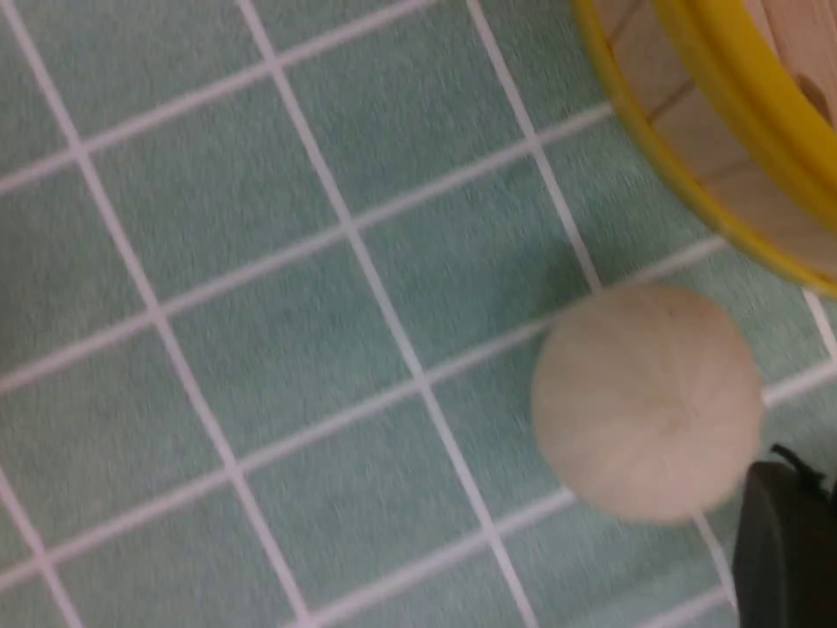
Input: For a 0.9 inches opening, is the off-white bun located at (646,380) narrow enough? Answer yes or no.
Output: No
